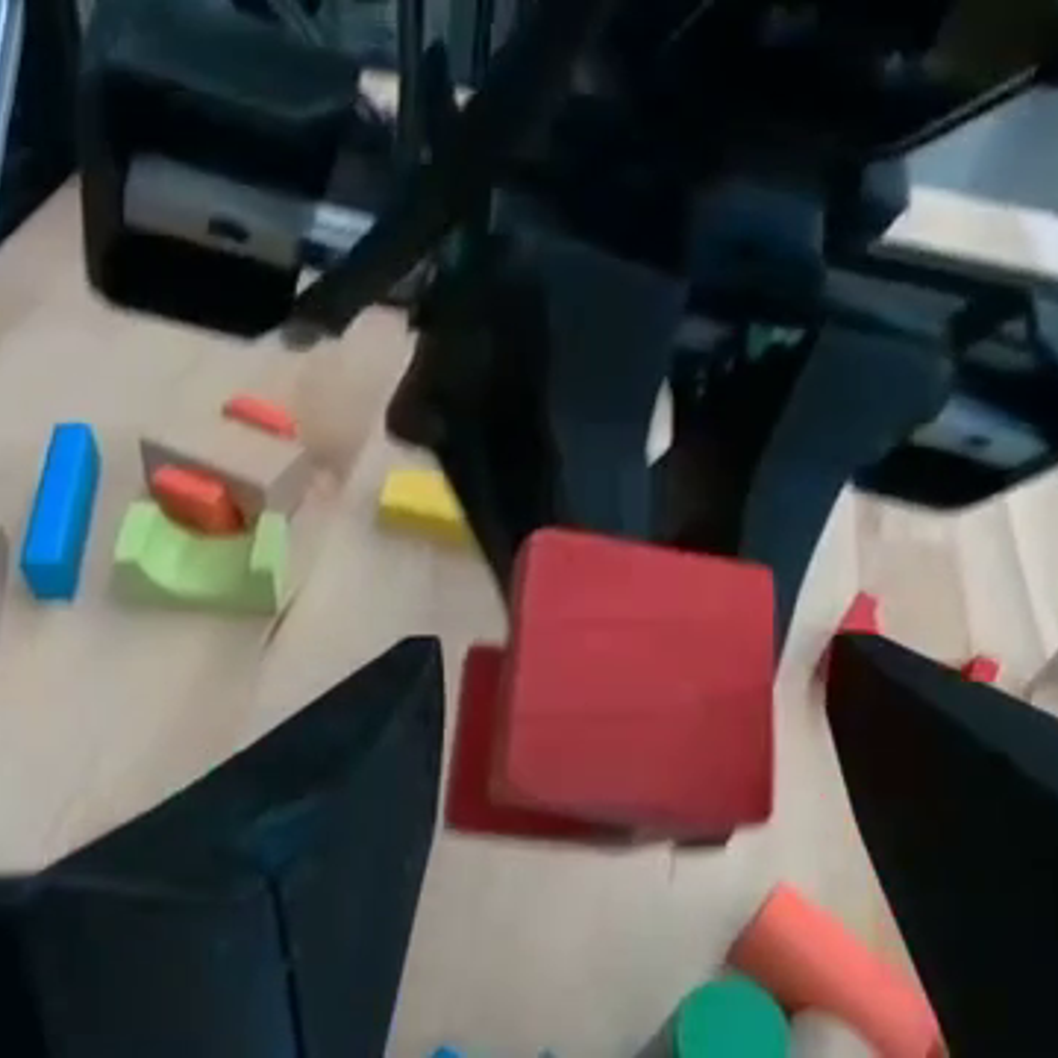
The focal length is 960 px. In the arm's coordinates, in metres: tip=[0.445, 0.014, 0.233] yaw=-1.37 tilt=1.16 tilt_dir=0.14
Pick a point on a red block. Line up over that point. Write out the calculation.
Red block: pixel (639, 659)
Where the gripper would land: (625, 690)
Error right in the picture ≈ 0.001 m
Error up in the picture ≈ -0.001 m
Picture right, in the arm's axes = (cos(yaw), sin(yaw)) = (cos(-1.37), sin(-1.37)) = (0.199, -0.980)
Picture up, in the arm's axes = (-sin(yaw), cos(yaw)) = (0.980, 0.199)
Move = error right × picture right + error up × picture up = 0.001 × (0.199, -0.980) + (-0.001) × (0.980, 0.199) = (-0.001, -0.001) m
New position = tip + move = (0.445, 0.014) + (-0.001, -0.001) = (0.444, 0.013) m
Distance to move = √((-0.001)² + (-0.001)²) = 0.001 m
Lined up already (within 0.02 m)? 0.001 < 0.02, so yes
